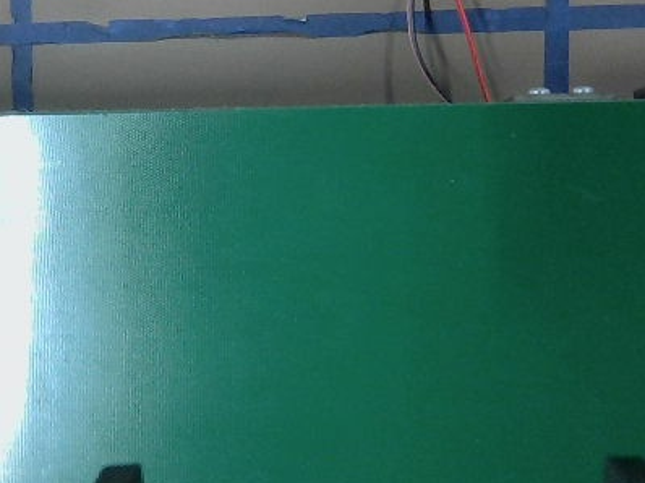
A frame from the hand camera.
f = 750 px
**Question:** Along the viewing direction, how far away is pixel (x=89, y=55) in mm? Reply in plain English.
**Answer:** Roughly 336 mm.

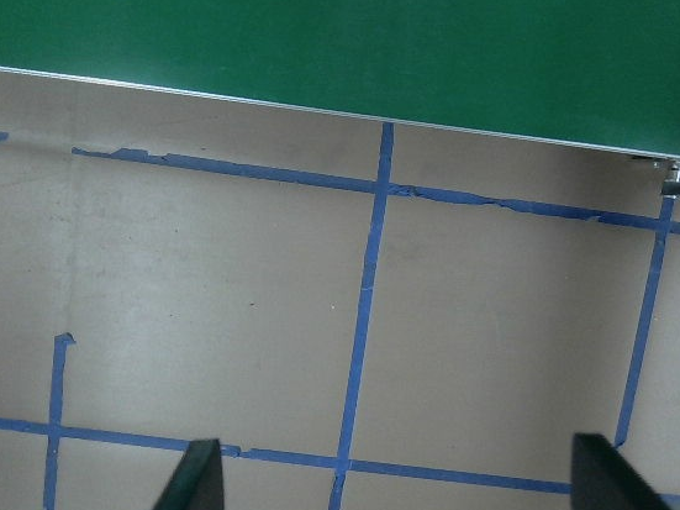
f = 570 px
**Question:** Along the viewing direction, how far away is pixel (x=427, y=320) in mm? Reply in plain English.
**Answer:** Roughly 486 mm.

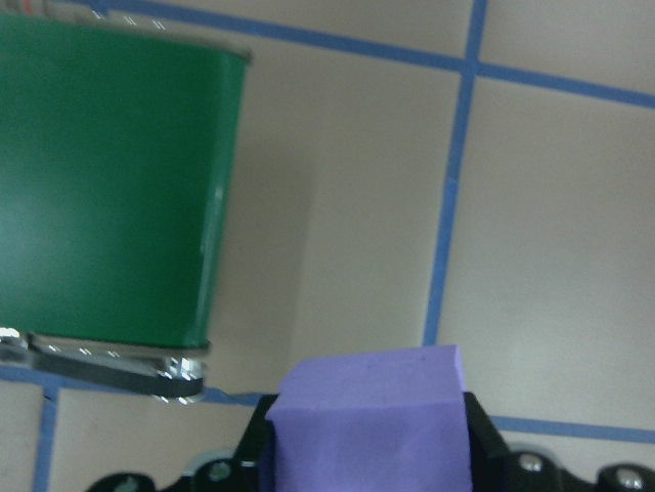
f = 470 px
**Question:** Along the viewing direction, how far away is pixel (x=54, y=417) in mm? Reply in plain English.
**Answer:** Roughly 302 mm.

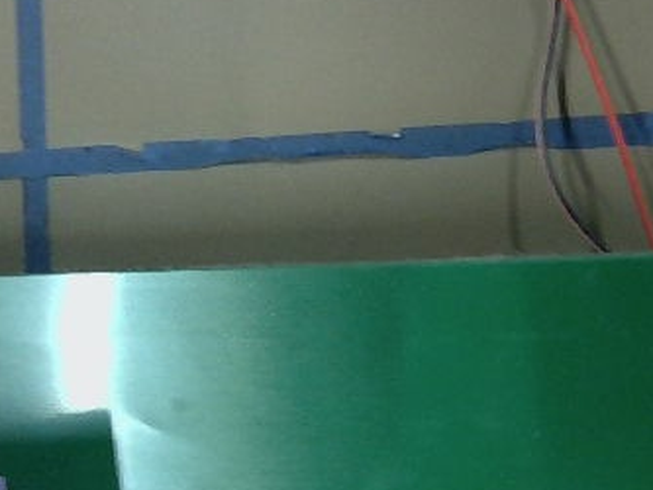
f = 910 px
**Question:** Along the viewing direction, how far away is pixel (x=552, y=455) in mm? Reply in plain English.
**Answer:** Roughly 214 mm.

